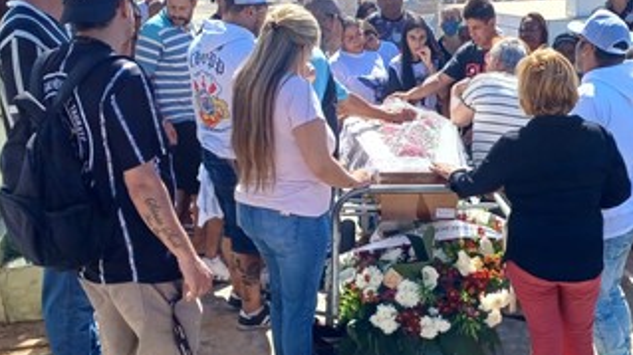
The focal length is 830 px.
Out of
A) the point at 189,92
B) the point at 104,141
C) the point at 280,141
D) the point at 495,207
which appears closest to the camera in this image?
the point at 104,141

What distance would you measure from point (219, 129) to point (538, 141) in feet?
6.11

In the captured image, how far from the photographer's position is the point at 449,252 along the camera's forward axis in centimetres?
404

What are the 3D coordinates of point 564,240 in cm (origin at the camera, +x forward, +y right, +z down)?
(326, 100, 26)

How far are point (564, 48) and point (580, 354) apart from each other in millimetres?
2635

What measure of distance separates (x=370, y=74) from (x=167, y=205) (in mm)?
3857

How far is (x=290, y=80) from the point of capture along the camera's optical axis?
345 cm

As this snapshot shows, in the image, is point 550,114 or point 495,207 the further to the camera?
point 495,207

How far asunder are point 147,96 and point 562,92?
5.10ft

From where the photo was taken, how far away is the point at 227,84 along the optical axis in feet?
13.9

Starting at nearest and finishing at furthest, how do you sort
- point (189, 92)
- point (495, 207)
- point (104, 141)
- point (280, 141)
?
1. point (104, 141)
2. point (280, 141)
3. point (495, 207)
4. point (189, 92)

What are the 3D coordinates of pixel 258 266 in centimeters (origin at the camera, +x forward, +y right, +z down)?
(506, -33, 53)

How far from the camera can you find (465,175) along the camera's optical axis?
351 centimetres

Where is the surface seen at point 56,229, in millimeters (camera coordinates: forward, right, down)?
(2936, -855, 175)

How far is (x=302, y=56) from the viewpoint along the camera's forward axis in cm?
349

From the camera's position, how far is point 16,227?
9.88 ft

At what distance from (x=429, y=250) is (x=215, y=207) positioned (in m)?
1.69

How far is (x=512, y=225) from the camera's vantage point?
11.2 ft

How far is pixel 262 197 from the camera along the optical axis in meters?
3.62

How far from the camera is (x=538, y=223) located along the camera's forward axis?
329cm

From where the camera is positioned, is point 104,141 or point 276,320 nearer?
point 104,141

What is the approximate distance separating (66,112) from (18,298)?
2.57 metres

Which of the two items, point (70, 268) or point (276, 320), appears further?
point (276, 320)
